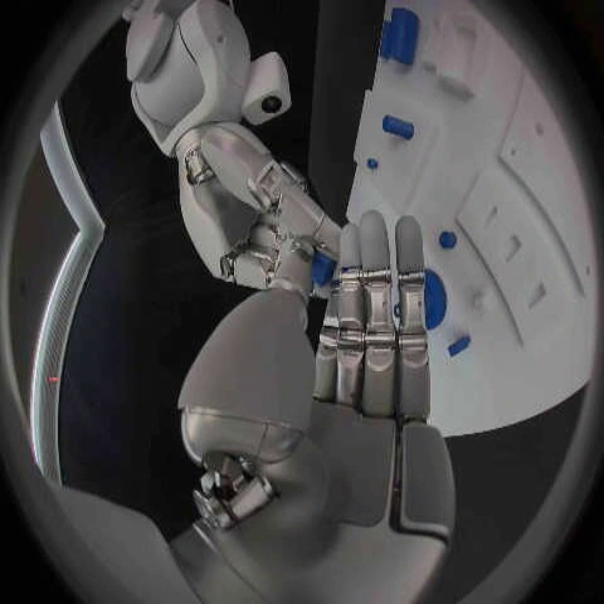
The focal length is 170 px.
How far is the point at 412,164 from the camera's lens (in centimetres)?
14.9

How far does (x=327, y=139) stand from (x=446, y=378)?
1.509ft

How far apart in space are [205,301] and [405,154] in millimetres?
806

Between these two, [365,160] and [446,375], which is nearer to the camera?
[446,375]

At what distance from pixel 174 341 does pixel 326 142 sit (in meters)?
0.792

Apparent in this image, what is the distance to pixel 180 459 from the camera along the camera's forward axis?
0.416 meters

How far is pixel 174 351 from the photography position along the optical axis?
1.892 feet

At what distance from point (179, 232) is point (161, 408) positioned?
2.750 feet

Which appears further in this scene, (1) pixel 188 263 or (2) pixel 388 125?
(1) pixel 188 263

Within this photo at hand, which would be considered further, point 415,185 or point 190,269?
point 190,269

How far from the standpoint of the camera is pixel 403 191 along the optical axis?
0.176 metres

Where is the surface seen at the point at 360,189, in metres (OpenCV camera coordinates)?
(0.096, -0.160, 0.270)

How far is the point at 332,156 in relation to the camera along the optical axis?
35.8 cm

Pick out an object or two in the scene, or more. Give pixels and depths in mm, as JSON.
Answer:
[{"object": "blue gear", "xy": [429, 301], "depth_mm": 158}]

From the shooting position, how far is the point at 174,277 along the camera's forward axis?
74.0 centimetres

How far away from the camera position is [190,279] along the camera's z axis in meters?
0.748

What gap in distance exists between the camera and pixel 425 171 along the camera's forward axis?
0.137m

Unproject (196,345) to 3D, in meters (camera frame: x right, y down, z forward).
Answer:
(-0.439, 0.136, 0.610)
